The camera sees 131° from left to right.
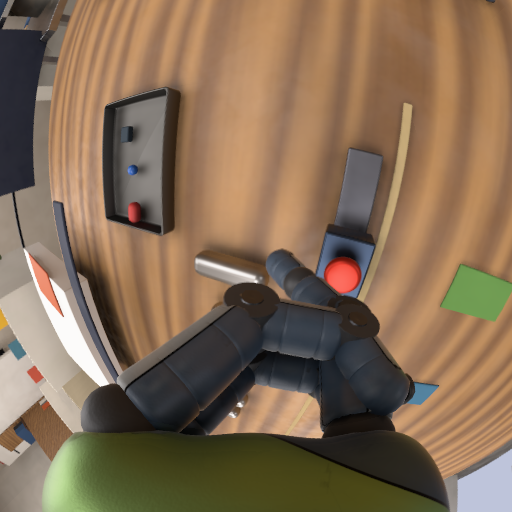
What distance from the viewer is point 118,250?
0.310 metres

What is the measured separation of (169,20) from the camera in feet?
0.475

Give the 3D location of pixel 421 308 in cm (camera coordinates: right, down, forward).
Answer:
(16.2, 5.1, 17.4)

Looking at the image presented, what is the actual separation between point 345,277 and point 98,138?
1.202 ft

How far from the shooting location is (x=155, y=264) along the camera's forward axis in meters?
0.284

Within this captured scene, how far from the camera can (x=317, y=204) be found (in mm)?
180

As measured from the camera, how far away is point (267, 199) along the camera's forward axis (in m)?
0.195

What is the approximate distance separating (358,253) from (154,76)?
281mm

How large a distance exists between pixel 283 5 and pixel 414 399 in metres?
0.478

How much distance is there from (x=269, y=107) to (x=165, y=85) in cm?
12.8

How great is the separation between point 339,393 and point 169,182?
0.751ft

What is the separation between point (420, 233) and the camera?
153mm

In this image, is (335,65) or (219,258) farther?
(219,258)

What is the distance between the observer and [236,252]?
0.228 meters

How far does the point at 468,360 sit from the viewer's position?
6.48 inches

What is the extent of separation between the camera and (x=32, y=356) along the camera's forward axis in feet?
1.599

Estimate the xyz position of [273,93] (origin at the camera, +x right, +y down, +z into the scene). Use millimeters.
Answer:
(15, -138, 155)

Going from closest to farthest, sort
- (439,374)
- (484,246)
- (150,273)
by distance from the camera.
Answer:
(484,246) < (439,374) < (150,273)

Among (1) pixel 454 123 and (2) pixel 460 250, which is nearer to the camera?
(1) pixel 454 123

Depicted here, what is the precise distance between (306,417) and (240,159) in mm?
385

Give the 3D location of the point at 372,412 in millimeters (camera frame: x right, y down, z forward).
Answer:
(30, 41, 43)

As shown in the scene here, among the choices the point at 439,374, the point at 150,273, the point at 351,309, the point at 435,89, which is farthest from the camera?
the point at 150,273

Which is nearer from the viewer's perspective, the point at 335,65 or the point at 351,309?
the point at 351,309
